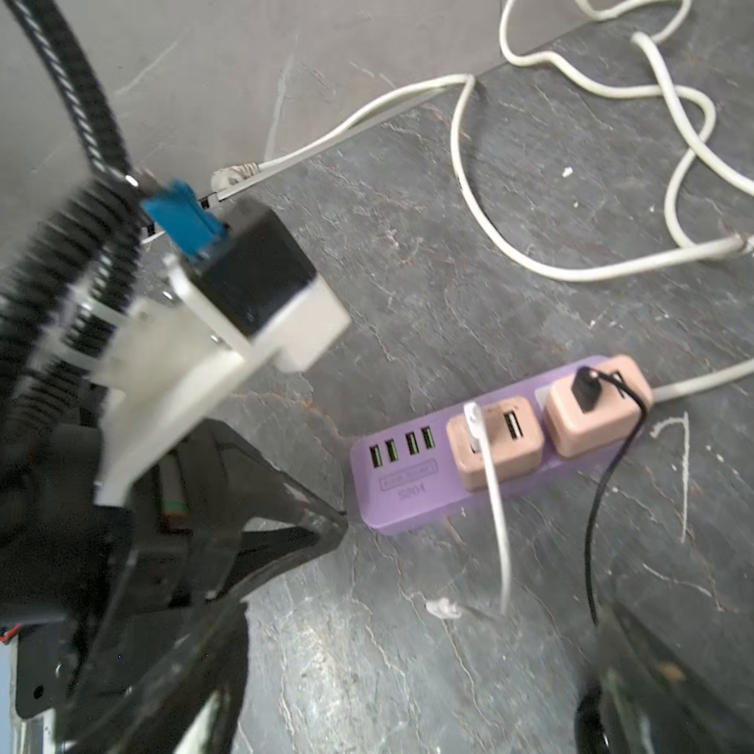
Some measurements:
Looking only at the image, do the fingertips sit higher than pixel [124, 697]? yes
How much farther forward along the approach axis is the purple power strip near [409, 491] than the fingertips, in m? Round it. 0.11 m
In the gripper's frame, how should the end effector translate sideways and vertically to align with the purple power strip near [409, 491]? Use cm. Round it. left by 1 cm, down by 6 cm
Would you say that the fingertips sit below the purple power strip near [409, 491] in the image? yes
